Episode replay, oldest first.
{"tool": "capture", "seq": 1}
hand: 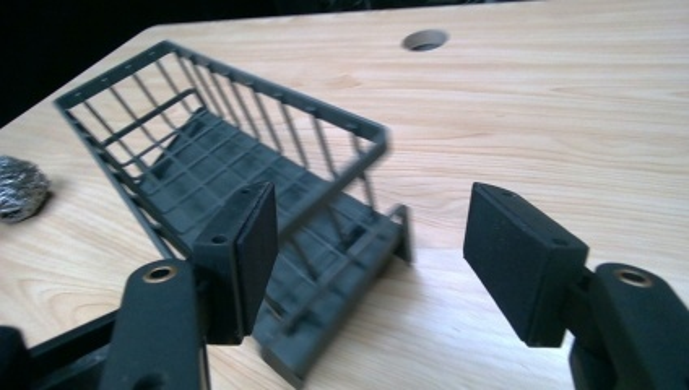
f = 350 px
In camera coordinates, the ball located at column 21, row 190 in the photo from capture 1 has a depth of 32 centimeters.
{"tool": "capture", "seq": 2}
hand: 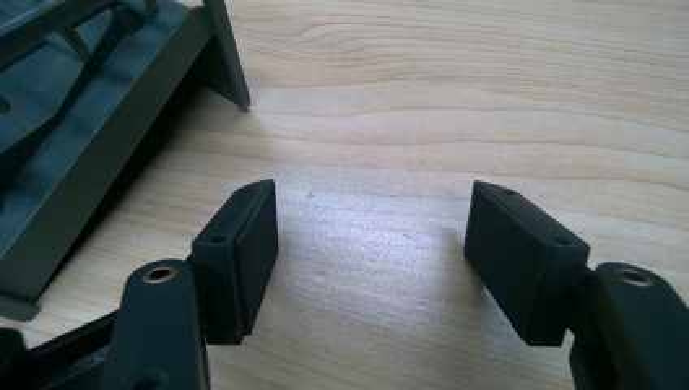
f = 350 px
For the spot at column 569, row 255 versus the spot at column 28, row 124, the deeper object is the spot at column 28, row 124.
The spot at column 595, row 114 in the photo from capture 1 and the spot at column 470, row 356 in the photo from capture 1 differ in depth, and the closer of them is the spot at column 470, row 356 in the photo from capture 1.
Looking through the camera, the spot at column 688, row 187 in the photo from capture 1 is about 20 centimeters away.
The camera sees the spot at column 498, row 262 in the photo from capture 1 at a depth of 9 centimeters.
